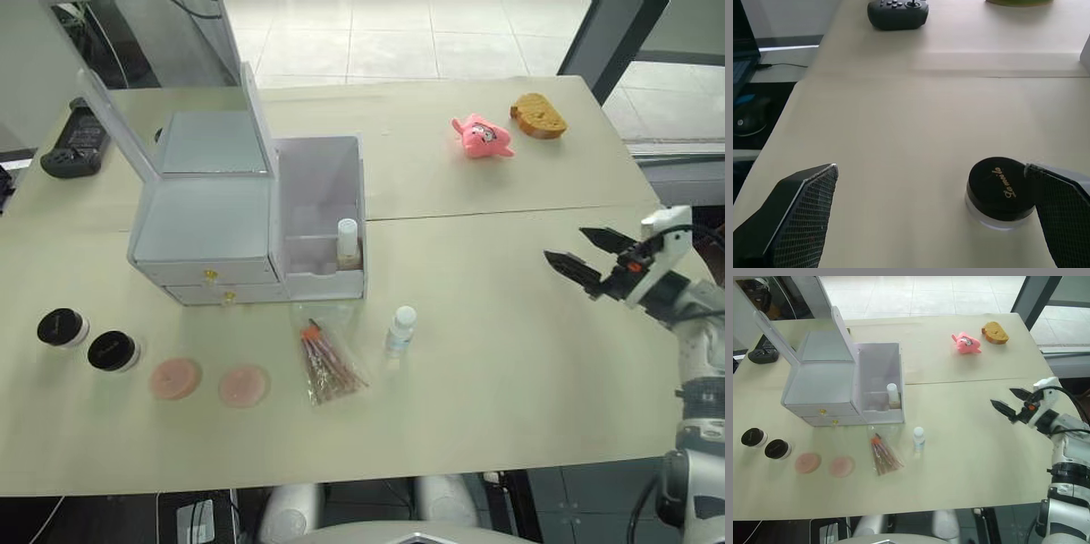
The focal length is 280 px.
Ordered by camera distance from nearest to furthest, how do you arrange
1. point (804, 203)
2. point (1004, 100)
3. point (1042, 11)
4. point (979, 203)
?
point (804, 203), point (979, 203), point (1004, 100), point (1042, 11)

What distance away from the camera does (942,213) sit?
0.217 meters

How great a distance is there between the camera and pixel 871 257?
19.3 centimetres

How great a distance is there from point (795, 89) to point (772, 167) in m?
0.131

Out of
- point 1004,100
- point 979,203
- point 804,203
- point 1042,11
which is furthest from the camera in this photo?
point 1042,11

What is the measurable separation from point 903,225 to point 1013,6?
0.464 metres

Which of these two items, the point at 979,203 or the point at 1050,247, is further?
the point at 979,203

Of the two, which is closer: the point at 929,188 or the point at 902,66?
the point at 929,188

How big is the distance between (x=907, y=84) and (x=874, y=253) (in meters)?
0.213

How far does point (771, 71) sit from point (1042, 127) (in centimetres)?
63.8

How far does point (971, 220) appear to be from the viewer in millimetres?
211

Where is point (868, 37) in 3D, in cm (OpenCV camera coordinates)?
(-7.0, -15.3, 45.6)

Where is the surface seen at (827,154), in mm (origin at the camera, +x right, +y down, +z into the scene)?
(-81, 19, 269)

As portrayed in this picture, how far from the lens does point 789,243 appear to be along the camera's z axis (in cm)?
6.2

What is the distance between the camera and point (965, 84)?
34.5 cm

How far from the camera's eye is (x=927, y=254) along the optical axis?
193mm

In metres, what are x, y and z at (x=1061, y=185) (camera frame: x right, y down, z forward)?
(0.041, 0.014, 0.077)

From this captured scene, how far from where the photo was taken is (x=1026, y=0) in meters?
0.505

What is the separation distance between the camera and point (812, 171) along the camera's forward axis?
0.284 feet

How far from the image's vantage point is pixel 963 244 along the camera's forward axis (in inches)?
7.79

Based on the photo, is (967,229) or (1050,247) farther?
(967,229)

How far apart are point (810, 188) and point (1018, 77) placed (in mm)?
330

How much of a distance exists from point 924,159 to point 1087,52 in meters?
0.264
